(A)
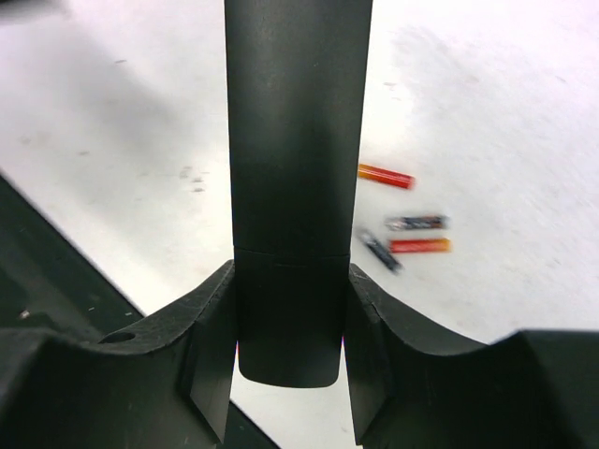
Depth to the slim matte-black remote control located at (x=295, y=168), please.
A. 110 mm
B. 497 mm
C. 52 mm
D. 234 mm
A. 110 mm
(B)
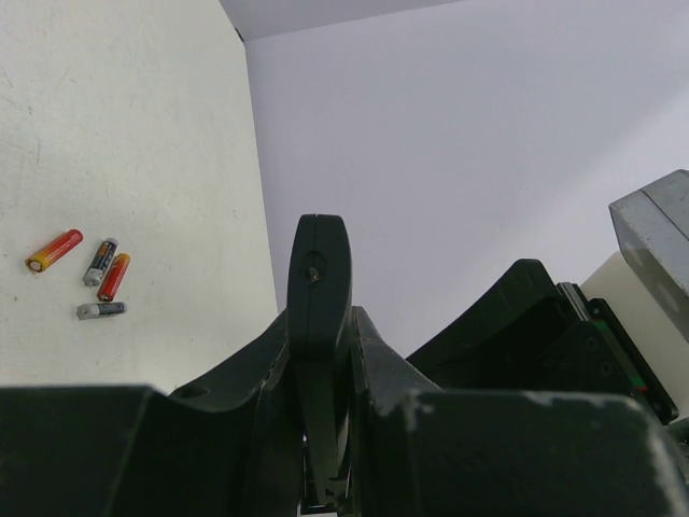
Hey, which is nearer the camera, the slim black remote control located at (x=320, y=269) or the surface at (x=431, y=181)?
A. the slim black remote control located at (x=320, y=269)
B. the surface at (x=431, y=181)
A. the slim black remote control located at (x=320, y=269)
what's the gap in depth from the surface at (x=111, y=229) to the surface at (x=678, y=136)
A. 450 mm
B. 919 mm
A. 450 mm
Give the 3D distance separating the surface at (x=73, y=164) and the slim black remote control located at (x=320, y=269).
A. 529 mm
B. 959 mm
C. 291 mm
C. 291 mm
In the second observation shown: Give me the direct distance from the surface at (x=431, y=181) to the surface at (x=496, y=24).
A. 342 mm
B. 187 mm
A. 342 mm
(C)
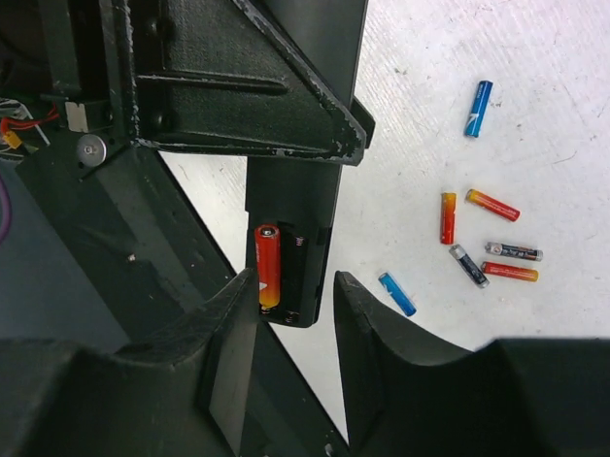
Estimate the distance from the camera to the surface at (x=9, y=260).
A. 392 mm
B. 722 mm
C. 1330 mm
A. 392 mm
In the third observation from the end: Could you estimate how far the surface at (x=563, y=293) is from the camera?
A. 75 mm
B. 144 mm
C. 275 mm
C. 275 mm
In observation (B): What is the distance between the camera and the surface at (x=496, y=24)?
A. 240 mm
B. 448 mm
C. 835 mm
C. 835 mm
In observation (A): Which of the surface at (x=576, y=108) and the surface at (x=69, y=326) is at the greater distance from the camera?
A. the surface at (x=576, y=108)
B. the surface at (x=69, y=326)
B. the surface at (x=69, y=326)
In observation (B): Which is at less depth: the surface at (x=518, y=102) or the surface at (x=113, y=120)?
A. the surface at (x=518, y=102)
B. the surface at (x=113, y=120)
B. the surface at (x=113, y=120)
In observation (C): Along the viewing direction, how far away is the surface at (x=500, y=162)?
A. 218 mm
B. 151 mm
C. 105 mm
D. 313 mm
D. 313 mm
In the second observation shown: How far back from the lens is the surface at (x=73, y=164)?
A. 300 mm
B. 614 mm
A. 300 mm
